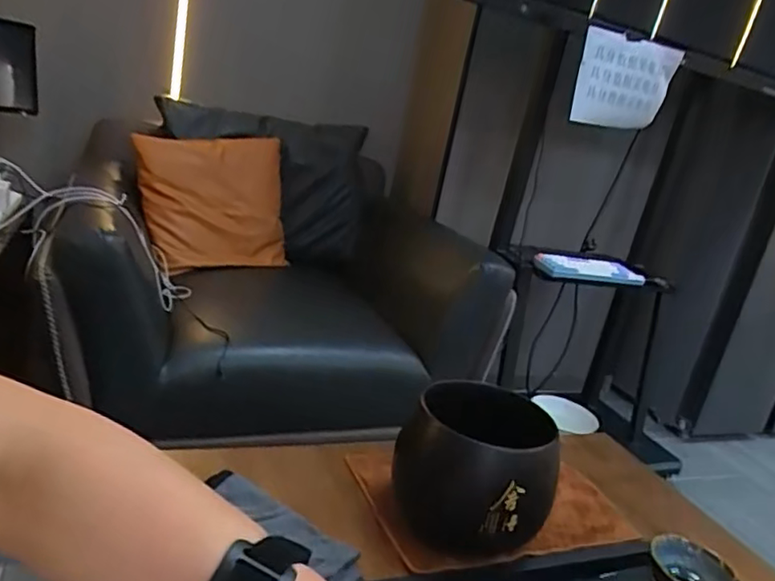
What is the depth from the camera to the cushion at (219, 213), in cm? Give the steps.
Edge pixels: (142, 204), (281, 204)
True size parallel to the image plane ≈ 38.4 cm
Apparent size = 281 - 142 = 139 px
Focal length ≈ 610 px
Depth = focal length * true size / apparent size = 610 * 38.4 / 139 = 168.5 cm
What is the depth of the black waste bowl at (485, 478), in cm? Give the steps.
Edge pixels: (475, 381), (475, 554)
True size parallel to the image plane ≈ 16.4 cm
Apparent size = 554 - 381 = 173 px
Depth = focal length * true size / apparent size = 610 * 16.4 / 173 = 57.8 cm
